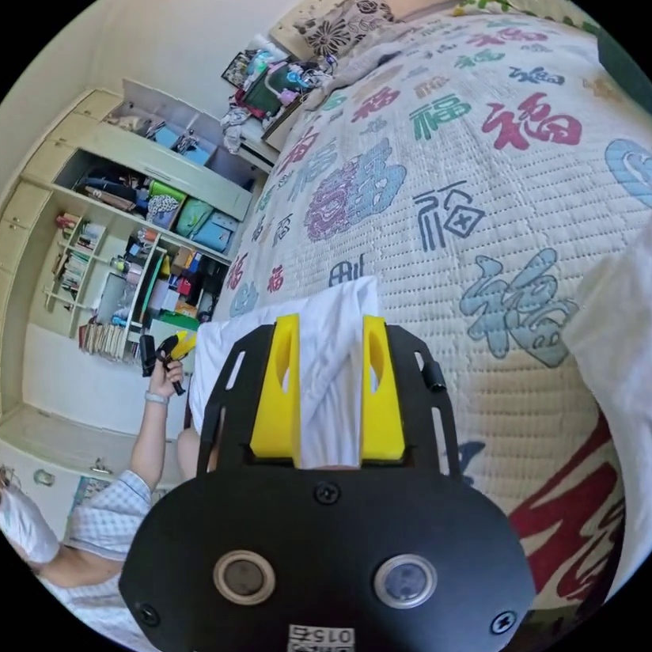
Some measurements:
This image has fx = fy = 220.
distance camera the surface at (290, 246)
The camera is 39.1 centimeters from the surface at (290, 246).

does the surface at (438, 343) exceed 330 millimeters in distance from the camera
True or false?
false

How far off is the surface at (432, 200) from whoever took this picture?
Its depth is about 19.7 centimeters.

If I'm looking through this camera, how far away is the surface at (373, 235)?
Roughly 24.9 centimeters from the viewpoint.

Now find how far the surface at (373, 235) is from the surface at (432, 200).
My estimate is 8.0 centimeters.

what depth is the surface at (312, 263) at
Looks like 32.8 centimeters.

